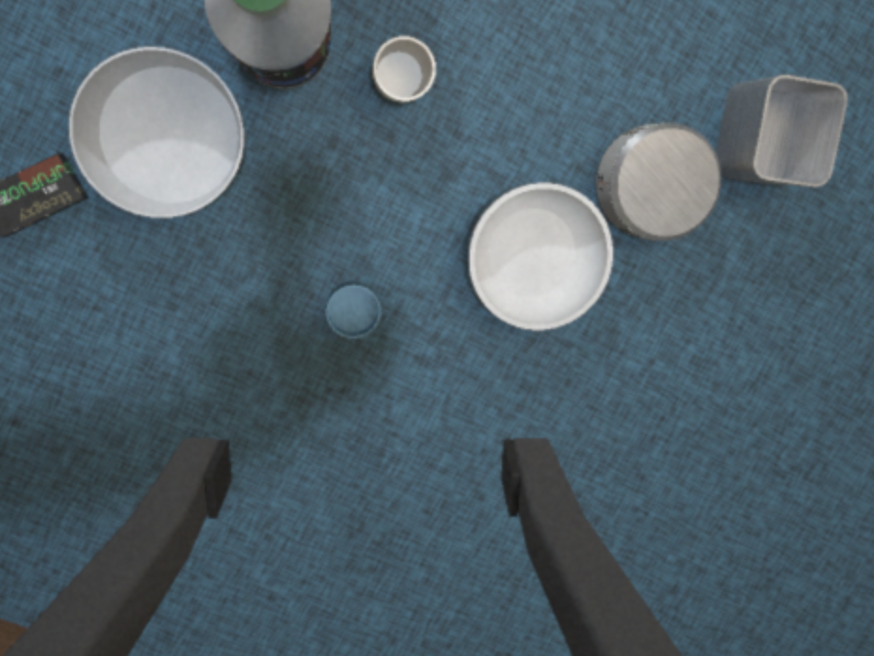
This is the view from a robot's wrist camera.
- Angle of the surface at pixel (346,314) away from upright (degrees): 90
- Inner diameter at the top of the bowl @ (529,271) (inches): 3.9
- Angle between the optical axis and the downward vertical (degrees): 16
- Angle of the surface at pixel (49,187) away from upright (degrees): 90
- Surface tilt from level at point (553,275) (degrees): 1
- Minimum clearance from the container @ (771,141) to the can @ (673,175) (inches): 0.5
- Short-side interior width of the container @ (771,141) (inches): 2.3
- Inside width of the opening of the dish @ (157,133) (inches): 4.1
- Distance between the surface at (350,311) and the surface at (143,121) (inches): 7.7
